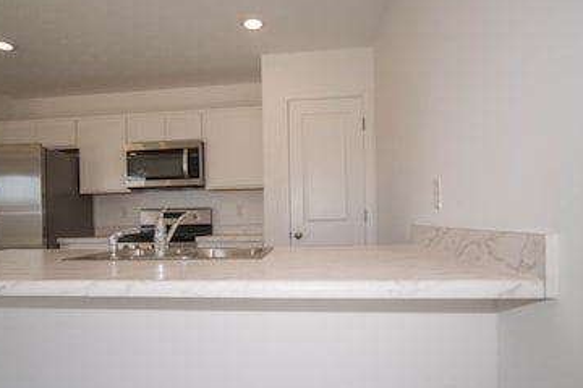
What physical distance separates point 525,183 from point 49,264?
54.8 inches

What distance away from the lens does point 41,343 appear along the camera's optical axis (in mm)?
1200

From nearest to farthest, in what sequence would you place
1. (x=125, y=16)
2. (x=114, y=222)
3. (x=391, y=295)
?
(x=391, y=295) < (x=125, y=16) < (x=114, y=222)

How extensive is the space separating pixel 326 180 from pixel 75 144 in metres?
2.42

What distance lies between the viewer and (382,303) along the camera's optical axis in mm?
1147

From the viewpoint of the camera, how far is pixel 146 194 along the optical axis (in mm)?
3797

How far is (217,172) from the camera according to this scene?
137 inches

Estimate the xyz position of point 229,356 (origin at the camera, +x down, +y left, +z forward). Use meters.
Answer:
(0.52, 0.20, 1.16)

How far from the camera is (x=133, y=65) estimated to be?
3.16 meters

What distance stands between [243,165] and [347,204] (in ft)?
3.34

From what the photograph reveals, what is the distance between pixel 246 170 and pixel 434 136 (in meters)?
2.10

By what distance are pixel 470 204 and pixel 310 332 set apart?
64cm

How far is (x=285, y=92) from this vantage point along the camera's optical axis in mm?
3118

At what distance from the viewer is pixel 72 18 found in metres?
2.41

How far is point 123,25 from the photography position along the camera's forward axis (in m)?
2.51

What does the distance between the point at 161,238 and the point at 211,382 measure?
2.56ft

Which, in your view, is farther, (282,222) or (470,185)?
(282,222)

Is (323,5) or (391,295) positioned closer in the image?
(391,295)

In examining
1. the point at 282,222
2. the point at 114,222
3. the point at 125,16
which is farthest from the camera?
the point at 114,222

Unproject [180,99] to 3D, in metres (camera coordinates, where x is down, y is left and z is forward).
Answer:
(-0.92, 1.12, 3.81)

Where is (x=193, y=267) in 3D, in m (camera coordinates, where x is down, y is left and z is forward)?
(0.22, 0.29, 1.07)

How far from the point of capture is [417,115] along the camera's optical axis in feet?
6.09

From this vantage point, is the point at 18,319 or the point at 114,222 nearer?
the point at 18,319
